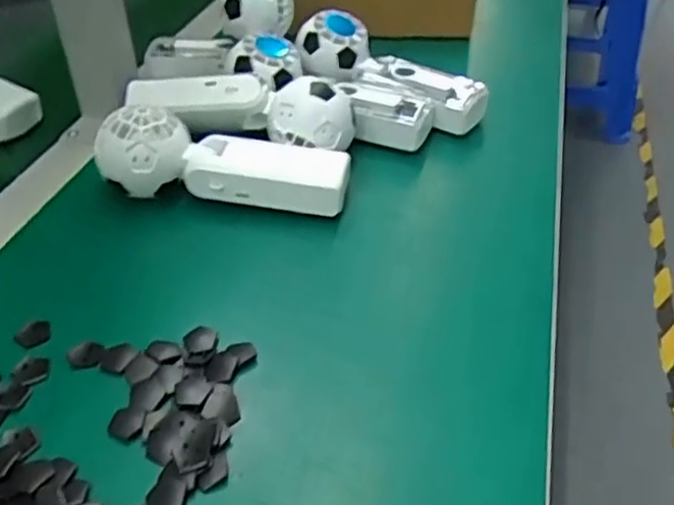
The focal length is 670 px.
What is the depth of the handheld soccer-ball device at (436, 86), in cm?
55.7
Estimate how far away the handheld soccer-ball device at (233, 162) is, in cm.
45.6
